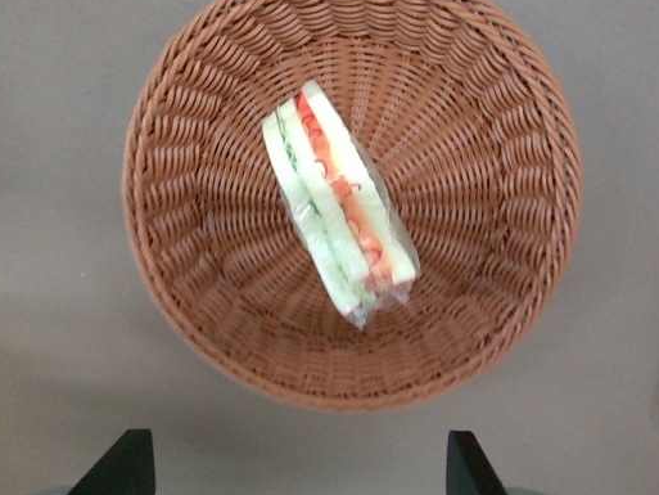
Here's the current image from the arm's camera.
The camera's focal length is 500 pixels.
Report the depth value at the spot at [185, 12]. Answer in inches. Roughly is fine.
14 in
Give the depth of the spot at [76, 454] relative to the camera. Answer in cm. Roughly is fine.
45 cm
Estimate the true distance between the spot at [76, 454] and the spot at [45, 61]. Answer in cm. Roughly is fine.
34 cm
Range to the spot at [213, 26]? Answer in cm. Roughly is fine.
29 cm
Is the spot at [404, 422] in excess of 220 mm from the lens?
yes
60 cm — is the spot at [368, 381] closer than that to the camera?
yes
